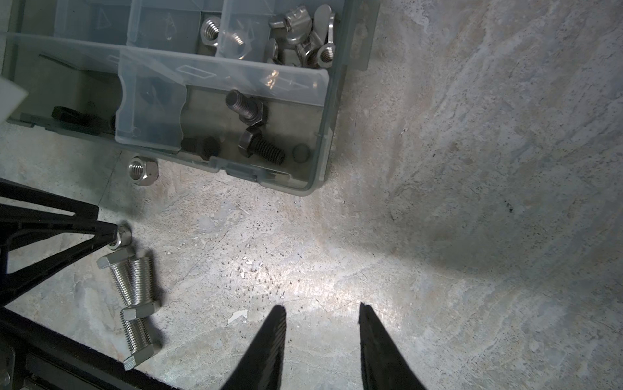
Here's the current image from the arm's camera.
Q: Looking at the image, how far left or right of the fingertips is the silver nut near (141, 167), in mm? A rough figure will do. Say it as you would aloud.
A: one hundred sixty-nine millimetres to the left
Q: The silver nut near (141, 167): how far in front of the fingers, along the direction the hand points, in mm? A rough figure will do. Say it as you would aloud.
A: one hundred thirty-eight millimetres
